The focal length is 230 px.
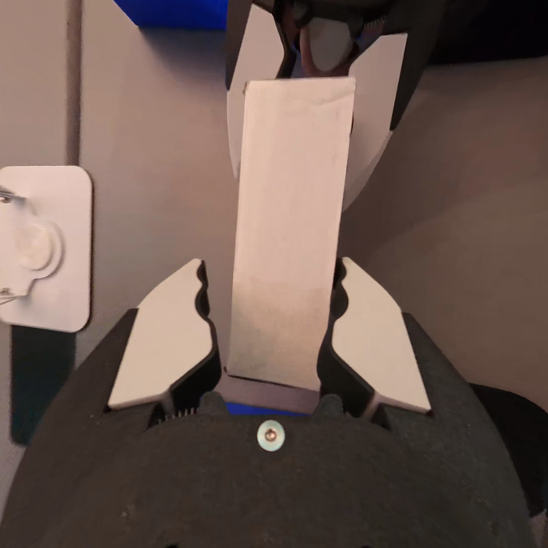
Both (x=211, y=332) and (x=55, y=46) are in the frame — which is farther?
(x=55, y=46)

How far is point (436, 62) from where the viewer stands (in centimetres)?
23.0

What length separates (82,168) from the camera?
1.009 feet

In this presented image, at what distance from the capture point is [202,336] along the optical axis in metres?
0.077

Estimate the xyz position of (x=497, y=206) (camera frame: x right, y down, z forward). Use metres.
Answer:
(0.223, -0.067, 0.229)

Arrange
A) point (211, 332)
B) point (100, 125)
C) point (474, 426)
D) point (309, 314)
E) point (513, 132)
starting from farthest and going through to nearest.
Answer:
point (100, 125)
point (513, 132)
point (309, 314)
point (211, 332)
point (474, 426)

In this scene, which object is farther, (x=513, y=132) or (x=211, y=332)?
(x=513, y=132)

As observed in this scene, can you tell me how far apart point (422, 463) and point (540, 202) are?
1.011ft

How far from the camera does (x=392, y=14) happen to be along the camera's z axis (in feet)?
0.364

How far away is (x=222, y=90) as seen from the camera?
0.895 ft

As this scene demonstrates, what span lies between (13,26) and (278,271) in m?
0.541

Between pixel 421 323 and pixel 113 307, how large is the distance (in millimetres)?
384

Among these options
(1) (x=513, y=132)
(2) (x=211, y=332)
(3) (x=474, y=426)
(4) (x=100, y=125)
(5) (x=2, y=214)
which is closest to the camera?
(3) (x=474, y=426)

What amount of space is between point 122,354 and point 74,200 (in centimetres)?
35.1

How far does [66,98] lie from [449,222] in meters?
0.503

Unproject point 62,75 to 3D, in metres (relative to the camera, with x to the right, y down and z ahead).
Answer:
(-0.285, -0.267, 0.310)

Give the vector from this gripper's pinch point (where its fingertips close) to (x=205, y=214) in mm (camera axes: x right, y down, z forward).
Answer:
(-84, -66, 141)

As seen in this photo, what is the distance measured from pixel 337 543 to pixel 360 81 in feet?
0.579

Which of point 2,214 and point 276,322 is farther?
point 2,214

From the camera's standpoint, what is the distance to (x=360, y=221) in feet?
0.832

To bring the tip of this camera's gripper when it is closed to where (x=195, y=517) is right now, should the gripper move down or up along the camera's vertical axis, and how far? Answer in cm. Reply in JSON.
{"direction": "down", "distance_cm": 5.0}

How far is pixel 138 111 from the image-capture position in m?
0.293

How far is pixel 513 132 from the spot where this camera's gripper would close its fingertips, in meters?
0.279

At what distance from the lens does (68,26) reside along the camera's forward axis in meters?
0.305

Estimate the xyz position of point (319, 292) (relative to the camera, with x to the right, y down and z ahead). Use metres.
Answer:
(0.022, 0.009, 0.113)

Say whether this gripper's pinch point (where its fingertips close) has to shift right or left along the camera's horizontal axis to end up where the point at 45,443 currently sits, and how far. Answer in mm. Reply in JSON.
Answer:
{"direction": "left", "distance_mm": 49}

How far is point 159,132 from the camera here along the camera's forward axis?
29.0 centimetres
